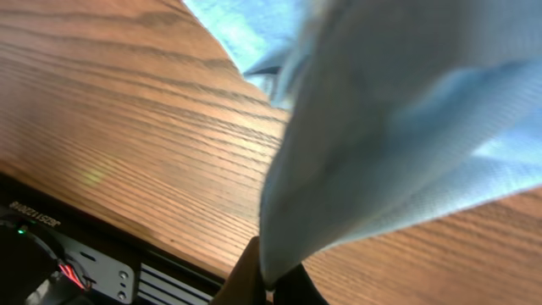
### quick check: pixel (x=225, y=17) or pixel (x=430, y=203) closer to cam?
pixel (x=225, y=17)

### Quick one: depth of pixel (x=248, y=46) in cm? A rough figure will do.
14 centimetres

### From the camera, how far is pixel (x=296, y=164) in cm? A rough figure will do.
16 centimetres

### Check whether the distance from the camera to pixel (x=227, y=19) is below 6.2 centimetres. Yes or no?
no

### Give the depth of pixel (x=38, y=234) relative to the camera. I need it in cm. A rough figure will do.
23 centimetres

### Not the pixel distance, the real one: how far is pixel (x=227, y=19) from pixel (x=296, y=164) in cm? A rough figure will do.
9 centimetres

### Pixel (x=80, y=166) — depth in cm? A rough figure will do.
22 centimetres

